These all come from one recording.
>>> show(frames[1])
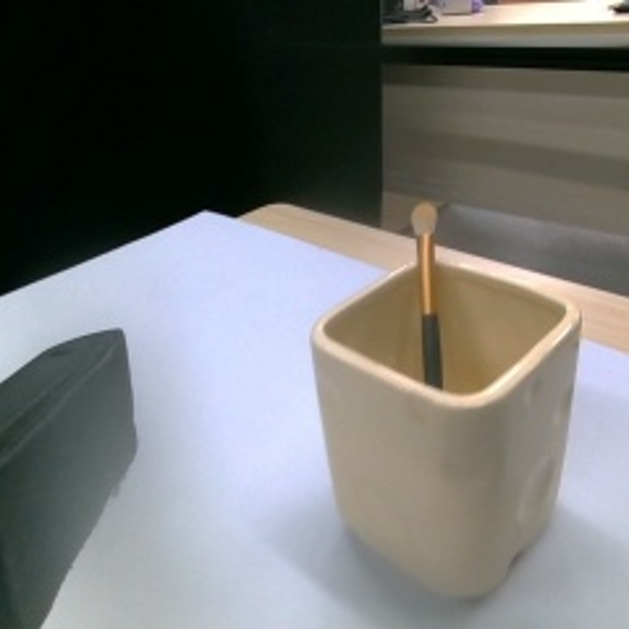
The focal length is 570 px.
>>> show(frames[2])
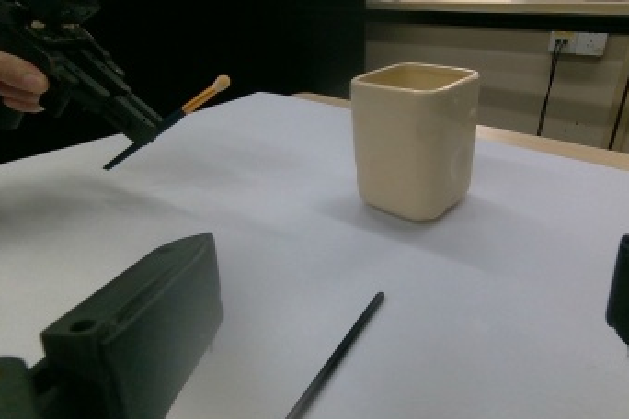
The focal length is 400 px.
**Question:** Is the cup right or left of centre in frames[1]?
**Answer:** right

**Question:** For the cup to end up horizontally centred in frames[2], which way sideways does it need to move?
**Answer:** left

